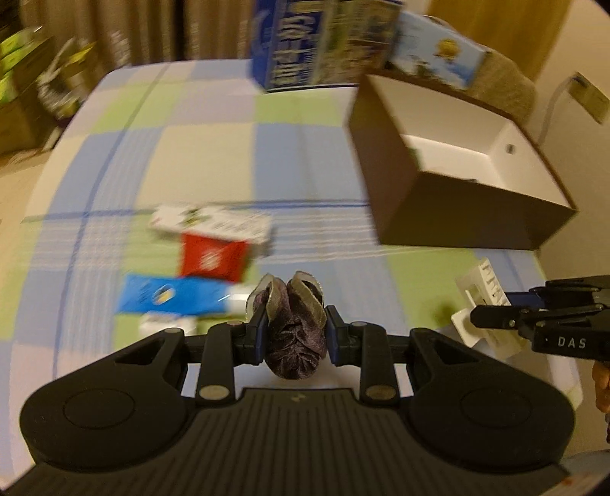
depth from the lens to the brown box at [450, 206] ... 270 mm
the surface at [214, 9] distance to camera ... 1006 mm
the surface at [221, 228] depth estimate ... 279 mm
